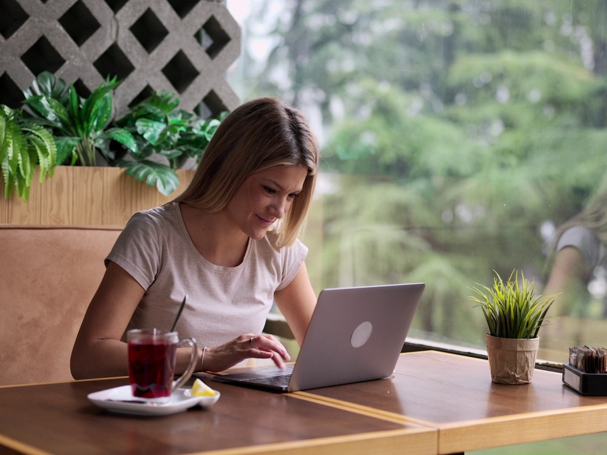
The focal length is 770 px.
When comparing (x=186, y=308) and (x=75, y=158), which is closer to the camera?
(x=186, y=308)

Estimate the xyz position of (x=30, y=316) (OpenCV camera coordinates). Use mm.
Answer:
(-773, 253, 2220)

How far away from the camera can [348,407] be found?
1.27m

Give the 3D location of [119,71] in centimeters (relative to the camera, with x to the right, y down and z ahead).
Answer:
(-64, -55, 272)

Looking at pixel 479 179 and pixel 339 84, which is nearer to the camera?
pixel 479 179

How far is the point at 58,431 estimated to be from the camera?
3.51ft

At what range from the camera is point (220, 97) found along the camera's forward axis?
113 inches

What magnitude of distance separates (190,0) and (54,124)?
29.0 inches

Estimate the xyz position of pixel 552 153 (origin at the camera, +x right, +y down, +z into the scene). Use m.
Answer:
(0.74, -0.22, 2.25)

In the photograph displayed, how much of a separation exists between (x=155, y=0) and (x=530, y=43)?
4.23 feet

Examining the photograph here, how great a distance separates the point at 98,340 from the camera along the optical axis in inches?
63.1

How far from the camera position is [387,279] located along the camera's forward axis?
10.1 feet

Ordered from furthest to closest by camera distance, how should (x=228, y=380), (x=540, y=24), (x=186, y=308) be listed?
(x=540, y=24)
(x=186, y=308)
(x=228, y=380)

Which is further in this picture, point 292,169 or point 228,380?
point 292,169

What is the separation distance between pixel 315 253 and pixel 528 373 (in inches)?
70.3

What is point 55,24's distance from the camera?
8.23 feet

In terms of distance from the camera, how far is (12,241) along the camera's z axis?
2208 mm

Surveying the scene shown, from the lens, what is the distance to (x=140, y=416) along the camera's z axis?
1.16 m

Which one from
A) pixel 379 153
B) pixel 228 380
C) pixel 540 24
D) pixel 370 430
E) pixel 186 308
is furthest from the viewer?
pixel 379 153

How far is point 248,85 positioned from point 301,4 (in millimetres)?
464

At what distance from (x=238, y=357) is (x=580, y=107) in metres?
1.25

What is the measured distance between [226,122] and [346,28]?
185cm

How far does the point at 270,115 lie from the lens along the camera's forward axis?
187 centimetres
